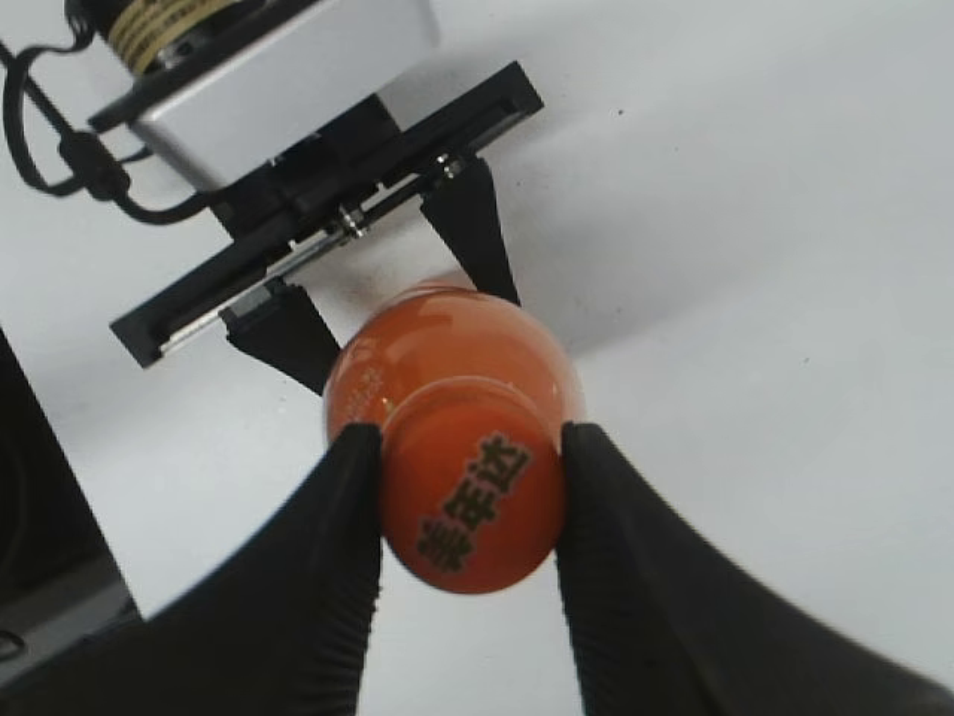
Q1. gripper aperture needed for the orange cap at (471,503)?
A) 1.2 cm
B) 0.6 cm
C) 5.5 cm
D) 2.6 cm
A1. D)

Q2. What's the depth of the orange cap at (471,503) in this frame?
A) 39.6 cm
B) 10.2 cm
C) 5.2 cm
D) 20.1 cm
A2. B)

